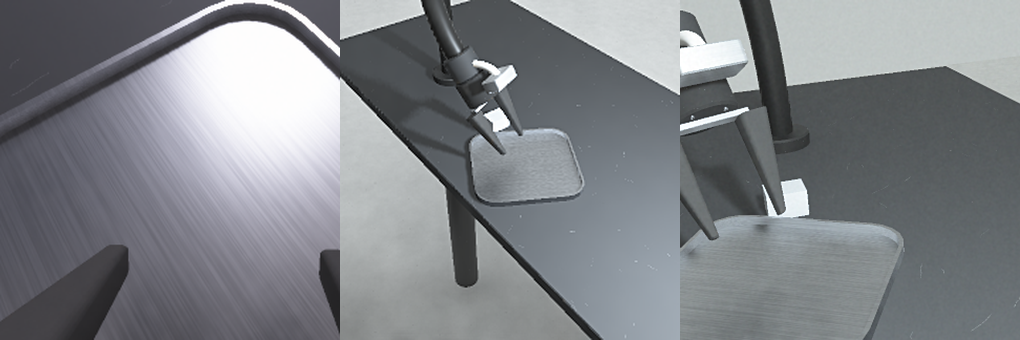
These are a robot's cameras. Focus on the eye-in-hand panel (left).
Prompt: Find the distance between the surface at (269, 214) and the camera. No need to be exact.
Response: 0.19 m

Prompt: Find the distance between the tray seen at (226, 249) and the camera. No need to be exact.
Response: 0.19 m

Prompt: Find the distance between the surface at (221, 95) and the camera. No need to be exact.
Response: 0.22 m

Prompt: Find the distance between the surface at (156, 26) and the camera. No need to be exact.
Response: 0.25 m

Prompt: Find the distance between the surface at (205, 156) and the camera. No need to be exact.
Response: 0.21 m

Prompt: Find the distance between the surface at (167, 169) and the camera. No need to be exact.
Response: 0.21 m

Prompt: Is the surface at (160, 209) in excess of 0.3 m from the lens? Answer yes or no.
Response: No

